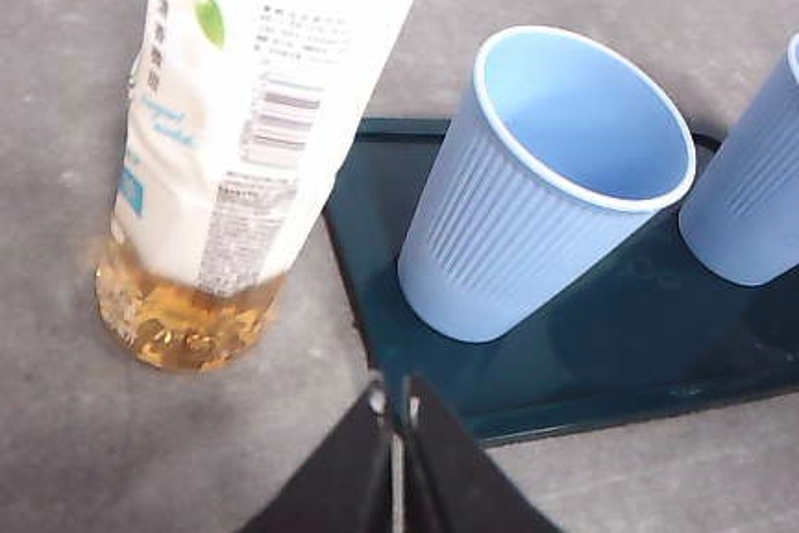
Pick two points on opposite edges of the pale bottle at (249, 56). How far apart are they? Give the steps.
True size ≈ 6.1 cm
Endpoints: (143, 38), (378, 78)
Size in the image = sqrt((378 - 143)^2 + (78 - 38)^2) = 238 px
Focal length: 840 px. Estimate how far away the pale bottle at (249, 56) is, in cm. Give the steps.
Distance from the camera = focal length * true size / size in the image = 840 * 6.1 / 238 = 21.5 cm
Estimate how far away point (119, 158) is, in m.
0.35
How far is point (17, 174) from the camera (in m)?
0.33
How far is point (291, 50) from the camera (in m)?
0.19
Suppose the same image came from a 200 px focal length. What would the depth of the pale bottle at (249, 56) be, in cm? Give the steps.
Distance from the camera = focal length * true size / size in the image = 200 * 6.1 / 238 = 5.1 cm
